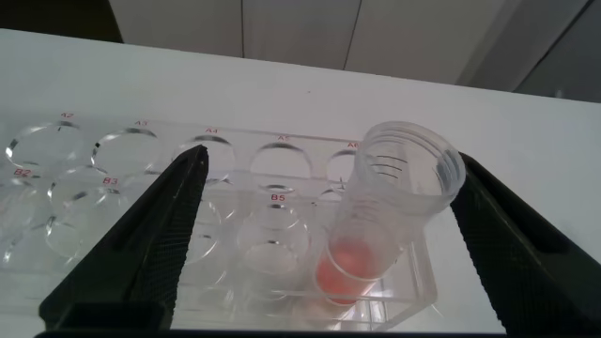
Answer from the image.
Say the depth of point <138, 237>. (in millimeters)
77mm
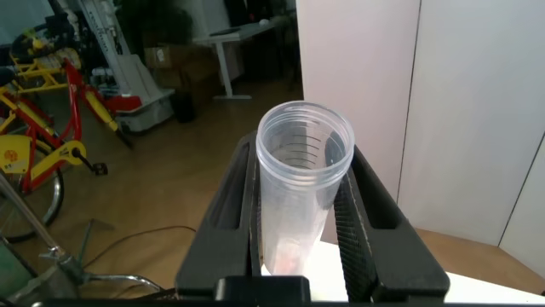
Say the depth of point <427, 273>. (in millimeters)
65mm
